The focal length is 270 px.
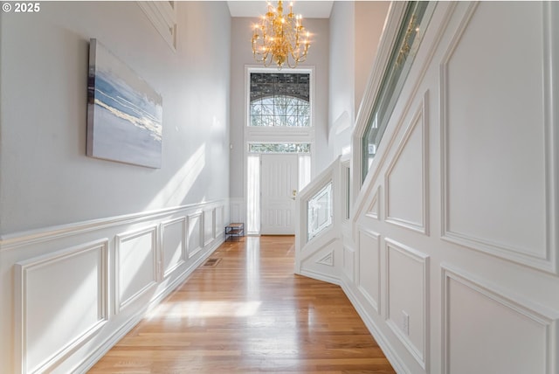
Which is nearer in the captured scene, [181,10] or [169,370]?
[169,370]

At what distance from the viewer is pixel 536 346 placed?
811mm

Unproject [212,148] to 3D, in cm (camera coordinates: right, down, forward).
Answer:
(-121, -70, 491)

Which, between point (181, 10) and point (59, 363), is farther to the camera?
point (181, 10)

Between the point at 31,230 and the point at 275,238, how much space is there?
5214 mm

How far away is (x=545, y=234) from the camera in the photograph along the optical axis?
770 millimetres

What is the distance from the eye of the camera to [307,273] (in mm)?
3531

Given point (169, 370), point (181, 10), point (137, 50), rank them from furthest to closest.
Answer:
point (181, 10)
point (137, 50)
point (169, 370)

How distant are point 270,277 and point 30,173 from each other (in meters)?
2.73

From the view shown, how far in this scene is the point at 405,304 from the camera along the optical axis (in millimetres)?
1631

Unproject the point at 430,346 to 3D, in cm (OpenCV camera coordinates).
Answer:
(75, 80, 136)

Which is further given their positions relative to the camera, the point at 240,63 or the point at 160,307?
the point at 240,63

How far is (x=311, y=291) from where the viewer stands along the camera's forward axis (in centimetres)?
303

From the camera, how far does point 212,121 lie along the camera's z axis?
16.1 ft

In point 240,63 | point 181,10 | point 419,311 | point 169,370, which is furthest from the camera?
point 240,63

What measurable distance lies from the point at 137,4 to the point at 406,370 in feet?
10.9

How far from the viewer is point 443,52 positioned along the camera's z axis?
49.6 inches

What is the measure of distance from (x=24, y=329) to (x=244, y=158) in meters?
5.65

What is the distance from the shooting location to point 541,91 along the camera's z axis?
78 cm

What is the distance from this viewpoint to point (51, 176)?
144 cm

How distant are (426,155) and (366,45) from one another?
238cm

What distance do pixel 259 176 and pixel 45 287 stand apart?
220 inches

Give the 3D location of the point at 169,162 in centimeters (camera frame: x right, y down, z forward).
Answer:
(-121, -26, 297)
